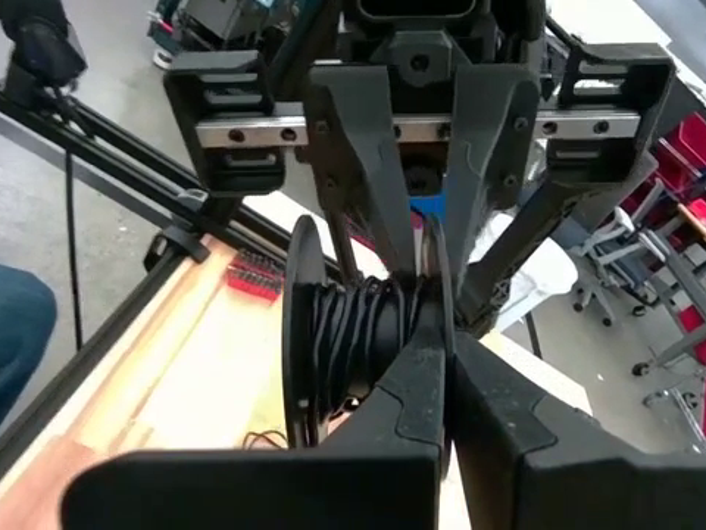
Operator: Where along the depth axis is the spot at pixel (505, 208), counting from the camera?
[a] 7.2 inches
[b] 11.9 inches
[c] 19.8 inches
Robot: a
Operator: Using depth, how far is the black spool at (346, 346) from the spot at pixel (350, 180)?
[a] 0.7 inches
[b] 1.4 inches
[c] 3.0 inches
Robot: c
Operator: distance camera the black spool at (346, 346)
[a] 4.6 inches
[b] 21.3 inches
[c] 45.7 inches
[d] 9.9 inches
Robot: a
Operator: Which is farther away in this picture, the spot at pixel (350, 180) or the spot at pixel (102, 59)?
[a] the spot at pixel (102, 59)
[b] the spot at pixel (350, 180)
Robot: a
Operator: Please tell me the depth of the spot at pixel (633, 437) as seen from the camera.
[a] 100.0 inches
[b] 55.2 inches
Robot: a
Operator: What's nearer the camera in this picture, the spot at pixel (697, 337) or the spot at pixel (542, 488)?
[a] the spot at pixel (697, 337)
[b] the spot at pixel (542, 488)
Robot: b
